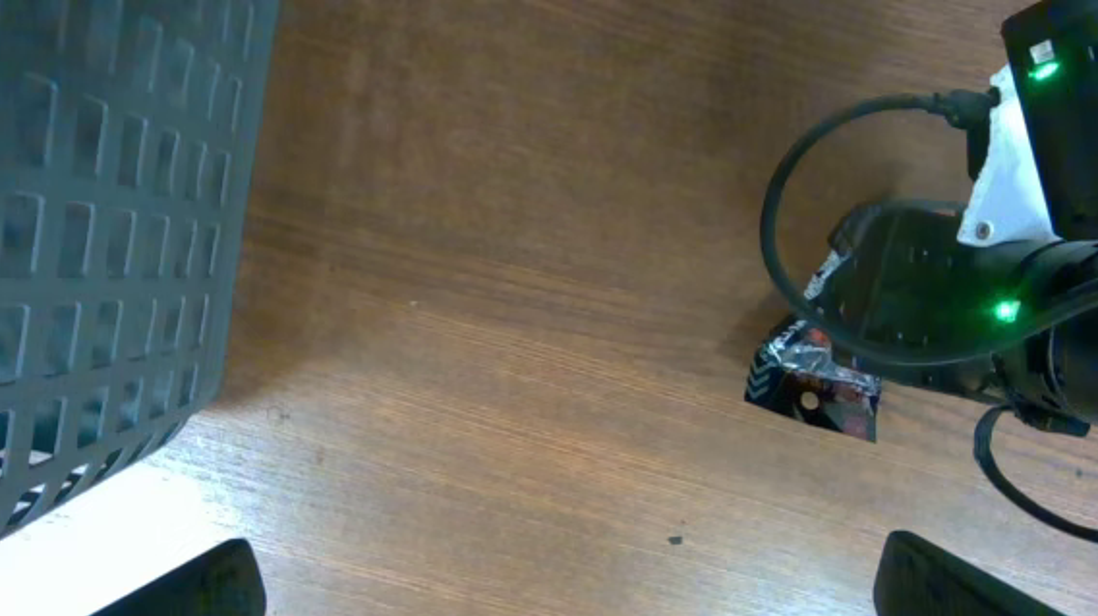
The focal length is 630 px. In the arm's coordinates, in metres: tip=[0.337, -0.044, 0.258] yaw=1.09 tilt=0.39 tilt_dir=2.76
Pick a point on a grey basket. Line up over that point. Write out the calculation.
Grey basket: pixel (111, 85)
Going straight down, the gripper lands at: (592, 378)
Error right in the picture ≈ -0.174 m
Error up in the picture ≈ 0.119 m
Picture right, in the arm's axes = (cos(yaw), sin(yaw)) = (cos(1.09), sin(1.09)) = (0.462, 0.887)
Picture up, in the arm's axes = (-sin(yaw), cos(yaw)) = (-0.887, 0.462)
Move = error right × picture right + error up × picture up = -0.174 × (0.462, 0.887) + 0.119 × (-0.887, 0.462) = (-0.186, -0.099) m
New position = tip + move = (0.337, -0.044) + (-0.186, -0.099) = (0.151, -0.143) m
Distance to move = √((-0.186)² + (-0.099)²) = 0.211 m
Lined up before the move (within 0.02 m)? 0.211 ≥ 0.02, so no
